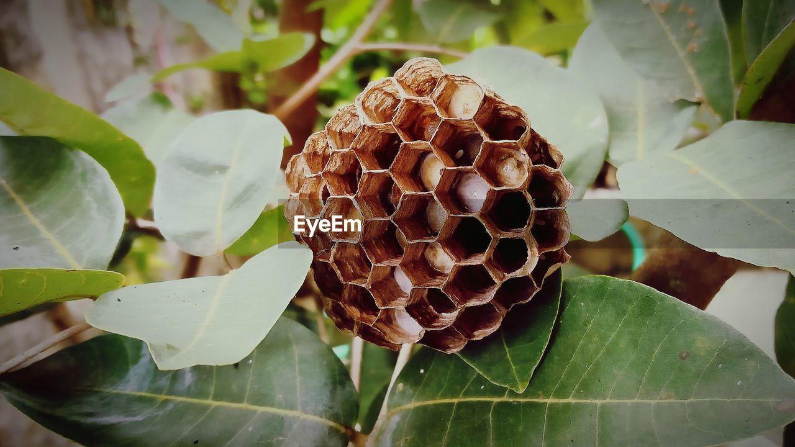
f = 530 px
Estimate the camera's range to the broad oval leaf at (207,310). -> Around 6.3 cm.
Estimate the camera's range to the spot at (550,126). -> Around 7.8 cm.
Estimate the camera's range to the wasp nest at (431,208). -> Around 7.1 cm.
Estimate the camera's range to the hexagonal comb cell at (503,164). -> Around 6.7 cm.
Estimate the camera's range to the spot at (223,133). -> Around 8.2 cm.
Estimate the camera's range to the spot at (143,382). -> Around 7.5 cm.
